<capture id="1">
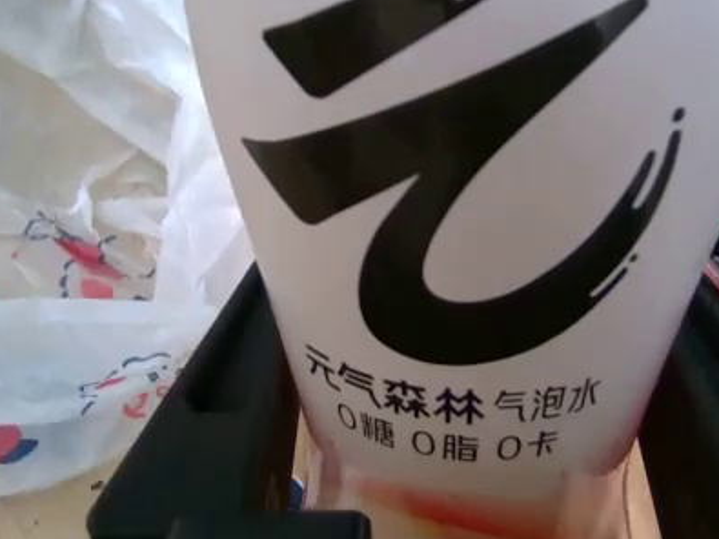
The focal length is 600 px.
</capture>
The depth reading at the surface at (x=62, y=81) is 41 centimetres.
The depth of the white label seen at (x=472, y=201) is 6 centimetres.
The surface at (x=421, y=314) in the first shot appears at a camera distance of 7 centimetres.
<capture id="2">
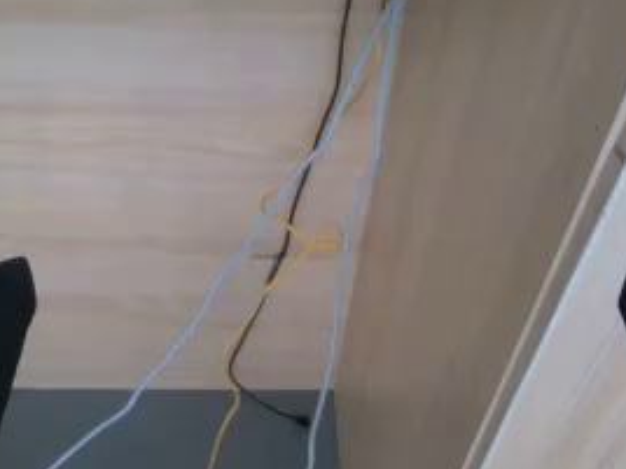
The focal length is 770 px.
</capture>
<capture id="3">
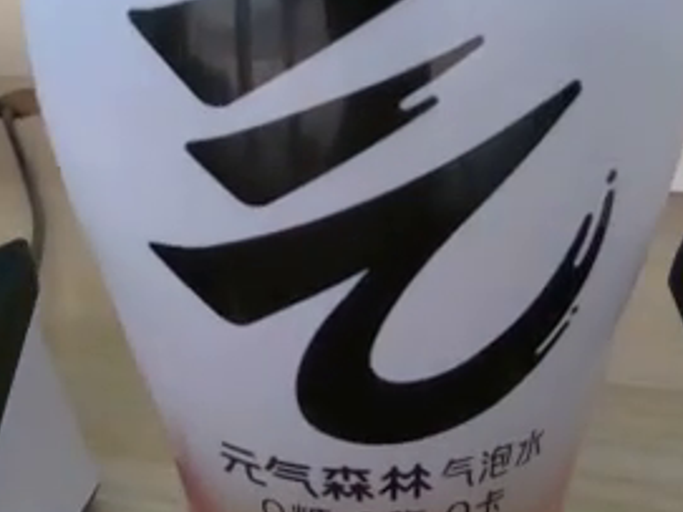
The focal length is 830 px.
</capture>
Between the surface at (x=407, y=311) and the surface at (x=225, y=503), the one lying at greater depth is the surface at (x=225, y=503).
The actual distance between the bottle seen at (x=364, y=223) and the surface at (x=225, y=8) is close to 2 centimetres.
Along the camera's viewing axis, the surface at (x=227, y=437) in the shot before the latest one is 116 centimetres out.
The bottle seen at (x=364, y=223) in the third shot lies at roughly 7 centimetres from the camera.
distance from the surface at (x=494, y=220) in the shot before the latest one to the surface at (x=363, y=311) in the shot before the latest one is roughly 48 centimetres
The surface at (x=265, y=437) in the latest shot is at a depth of 8 centimetres.
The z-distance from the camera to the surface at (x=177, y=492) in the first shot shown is 7 centimetres.
